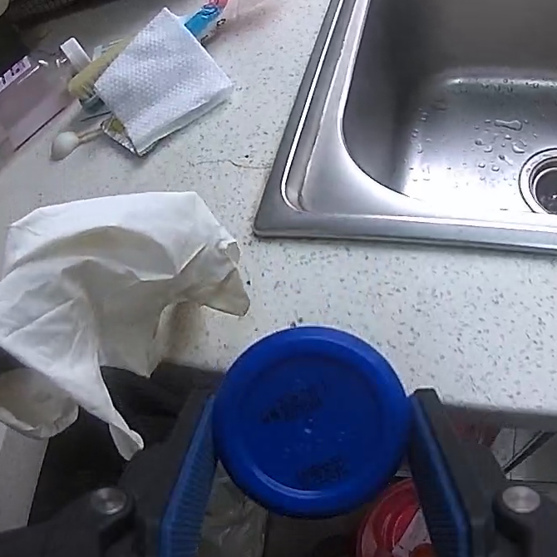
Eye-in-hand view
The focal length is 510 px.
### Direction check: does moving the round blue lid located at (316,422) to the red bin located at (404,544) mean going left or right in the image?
right

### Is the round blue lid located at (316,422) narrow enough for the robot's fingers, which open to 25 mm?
no

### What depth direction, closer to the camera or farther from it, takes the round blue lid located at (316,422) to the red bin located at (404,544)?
farther

